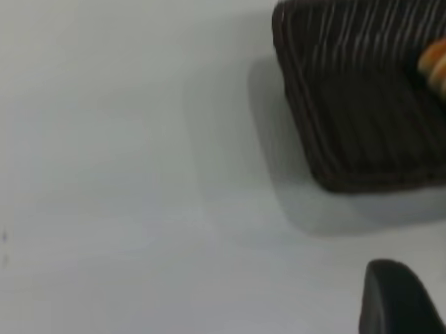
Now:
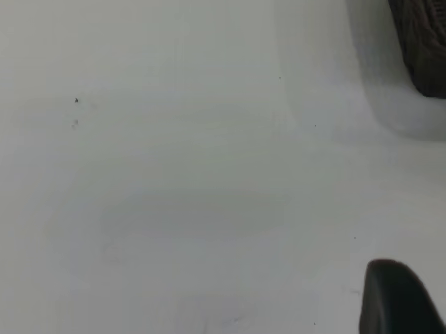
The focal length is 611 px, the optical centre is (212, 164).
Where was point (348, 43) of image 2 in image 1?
[256, 148]
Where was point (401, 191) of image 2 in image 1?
[313, 290]
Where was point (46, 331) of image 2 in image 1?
out of view
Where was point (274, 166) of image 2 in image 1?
[197, 278]
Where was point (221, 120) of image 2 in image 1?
[144, 236]
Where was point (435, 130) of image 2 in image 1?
[339, 227]
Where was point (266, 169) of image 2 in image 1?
[190, 282]
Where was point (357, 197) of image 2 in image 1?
[274, 300]
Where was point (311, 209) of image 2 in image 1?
[233, 317]
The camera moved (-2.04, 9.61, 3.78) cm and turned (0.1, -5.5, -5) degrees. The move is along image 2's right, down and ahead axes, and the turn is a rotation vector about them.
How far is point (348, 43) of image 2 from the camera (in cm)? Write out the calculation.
In image 1: (256, 148)
Lens distortion: small
Without the rotation = (256, 148) rotated by (-0.1, 5.5, 5) degrees = (317, 155)
Disparity in y = 155 − 43 = 112 px
Pixels from centre = 155 − 164 = -9 px
Depth = (focal length × move down − pixels from centre × move ahead) / disparity = (611 × 9.61 − (-9) × 3.78) / 112 = (5871.71 − (-34.02)) / 112 = 5905.73 / 112 = 52.7 cm
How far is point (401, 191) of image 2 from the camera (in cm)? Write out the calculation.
In image 1: (313, 290)
Lens distortion: small
Without the rotation = (313, 290) rotated by (-0.1, 5.5, 5) degrees = (363, 305)
Disparity in y = 305 − 191 = 114 px
Pixels from centre = 305 − 164 = 141 px
Depth = (focal length × move down − pixels from centre × move ahead) / disparity = (611 × 9.61 − 141 × 3.78) / 114 = (5871.71 − 532.98) / 114 = 5338.73 / 114 = 46.8 cm
